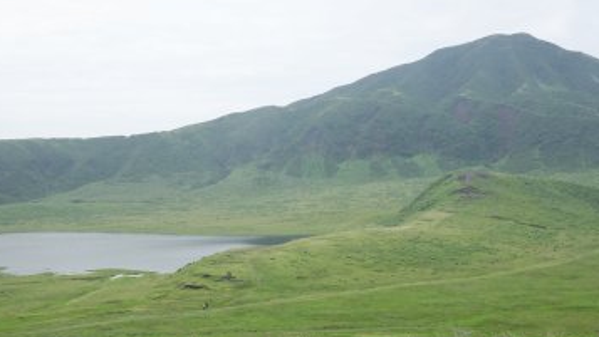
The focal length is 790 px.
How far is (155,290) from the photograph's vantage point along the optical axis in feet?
239

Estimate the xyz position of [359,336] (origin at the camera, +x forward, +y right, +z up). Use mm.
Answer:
(46775, 3560, -9928)

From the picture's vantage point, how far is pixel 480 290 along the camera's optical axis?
71400 millimetres

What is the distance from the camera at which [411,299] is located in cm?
6690

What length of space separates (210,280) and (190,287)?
10.6ft

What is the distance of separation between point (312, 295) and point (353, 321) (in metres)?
13.8

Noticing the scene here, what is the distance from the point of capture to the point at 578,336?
161 ft

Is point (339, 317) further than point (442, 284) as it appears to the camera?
No

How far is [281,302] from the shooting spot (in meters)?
65.8

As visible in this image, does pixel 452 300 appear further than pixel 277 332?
Yes

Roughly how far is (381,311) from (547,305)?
12996mm

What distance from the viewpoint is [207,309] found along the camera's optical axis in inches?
2524

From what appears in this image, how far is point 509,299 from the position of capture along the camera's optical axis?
6646cm

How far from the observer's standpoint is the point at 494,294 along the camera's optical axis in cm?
6937

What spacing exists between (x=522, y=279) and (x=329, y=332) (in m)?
34.9

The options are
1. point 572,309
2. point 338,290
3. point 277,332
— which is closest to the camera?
point 277,332

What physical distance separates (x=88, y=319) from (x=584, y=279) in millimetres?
47529

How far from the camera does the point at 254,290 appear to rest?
7373 cm

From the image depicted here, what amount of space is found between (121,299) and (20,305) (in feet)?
31.6

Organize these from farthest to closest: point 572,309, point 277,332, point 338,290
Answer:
point 338,290, point 572,309, point 277,332

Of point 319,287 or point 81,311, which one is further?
point 319,287

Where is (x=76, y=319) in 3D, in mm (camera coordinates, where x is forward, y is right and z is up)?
(60169, -17300, -11709)

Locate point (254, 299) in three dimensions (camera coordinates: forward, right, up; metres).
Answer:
(69.54, -4.00, -11.57)
